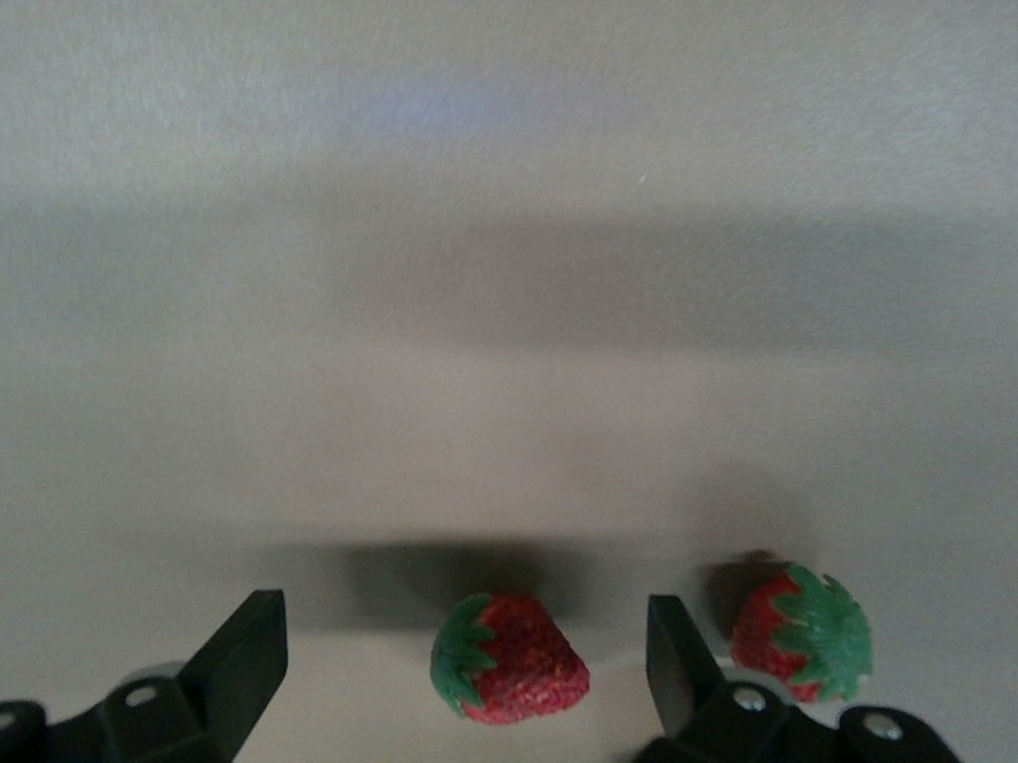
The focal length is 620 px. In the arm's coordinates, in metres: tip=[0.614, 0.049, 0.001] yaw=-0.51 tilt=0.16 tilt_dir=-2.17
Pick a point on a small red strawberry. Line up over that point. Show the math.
Small red strawberry: at (506, 666)
Where the gripper would land: (472, 607)
Offset right in the picture: about 0.010 m
Offset up in the picture: about -0.003 m
Picture right, in the arm's axes = (cos(yaw), sin(yaw)) = (cos(-0.51), sin(-0.51)) = (0.873, -0.488)
Picture up, in the arm's axes = (-sin(yaw), cos(yaw)) = (0.488, 0.873)
Move = offset right * picture right + offset up * picture up = 0.010 * (0.873, -0.488) + (-0.003) * (0.488, 0.873) = (0.007, -0.007) m
Target = tip + move = (0.614, 0.049) + (0.007, -0.007) = (0.621, 0.042) m
Length of the move = sqrt(0.007^2 + (-0.007)^2) = 0.010 m
Lined up before the move (within 0.02 m)? 0.010 < 0.02, so yes
